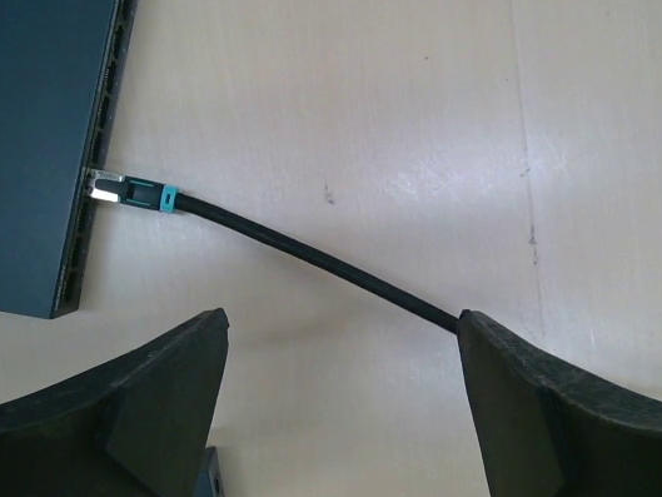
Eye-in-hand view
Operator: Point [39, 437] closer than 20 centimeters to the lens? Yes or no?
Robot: yes
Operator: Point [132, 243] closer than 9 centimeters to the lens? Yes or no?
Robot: no
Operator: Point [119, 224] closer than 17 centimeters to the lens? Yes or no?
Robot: no
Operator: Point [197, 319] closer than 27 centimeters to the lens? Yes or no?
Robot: yes
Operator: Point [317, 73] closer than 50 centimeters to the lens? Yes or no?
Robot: yes
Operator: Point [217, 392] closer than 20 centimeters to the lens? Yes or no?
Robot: yes
